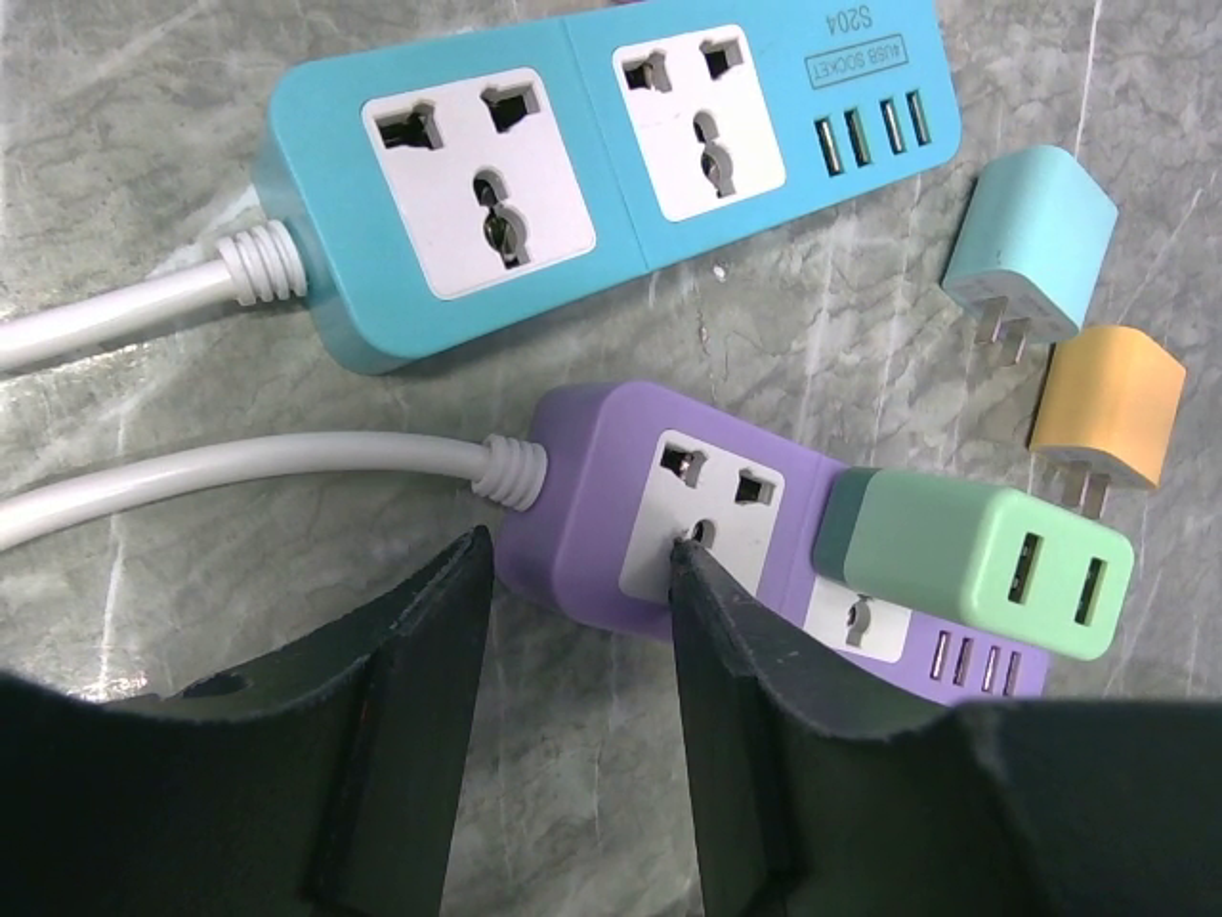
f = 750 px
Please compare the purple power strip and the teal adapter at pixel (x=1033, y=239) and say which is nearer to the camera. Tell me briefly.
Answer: The purple power strip is the nearer one.
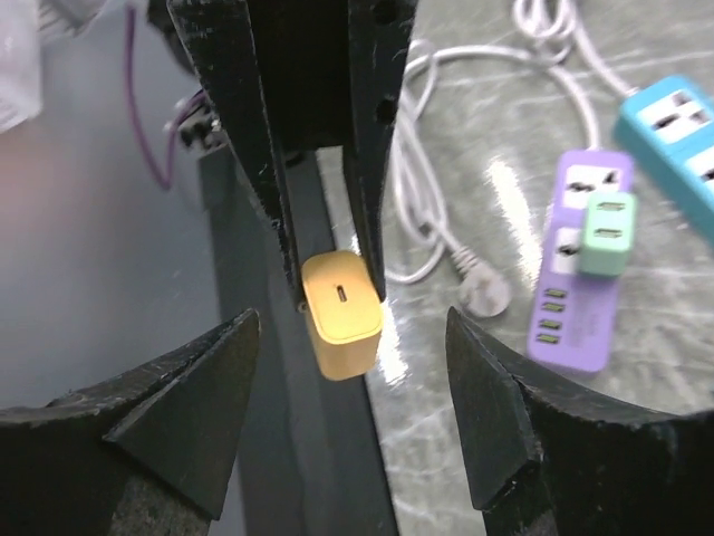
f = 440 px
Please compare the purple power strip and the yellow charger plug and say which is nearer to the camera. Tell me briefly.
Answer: The yellow charger plug is the nearer one.
